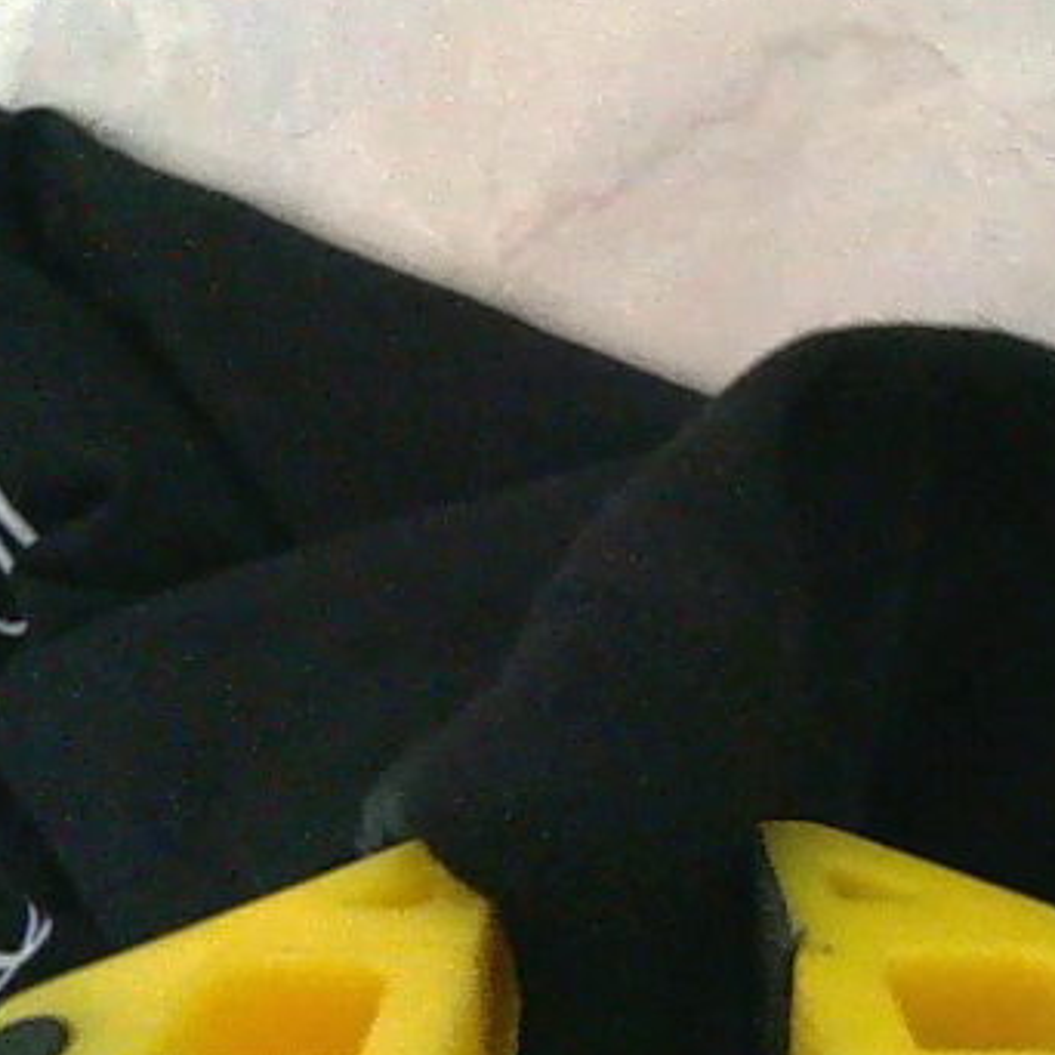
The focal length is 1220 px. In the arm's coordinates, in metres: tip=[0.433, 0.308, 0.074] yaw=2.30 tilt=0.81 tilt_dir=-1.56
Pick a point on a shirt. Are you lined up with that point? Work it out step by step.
Shirt: pixel (874, 581)
Spot straight below the gripper: (840, 796)
Error right in the image ≈ 0.007 m
Error up in the image ≈ 0.022 m
Image right, in the arm's axes = (cos(yaw), sin(yaw)) = (cos(2.30), sin(2.30)) = (-0.666, 0.746)
Image up, in the arm's axes = (-sin(yaw), cos(yaw)) = (-0.746, -0.666)
Move = error right * image right + error up * image up = 0.007 * (-0.666, 0.746) + 0.022 * (-0.746, -0.666) = (-0.021, -0.009) m
Target = tip + move = (0.433, 0.308) + (-0.021, -0.009) = (0.412, 0.299) m
Length of the move = sqrt((-0.021)^2 + (-0.009)^2) = 0.023 m
Lined up (within 0.02 m)? 0.023 >= 0.02, so no
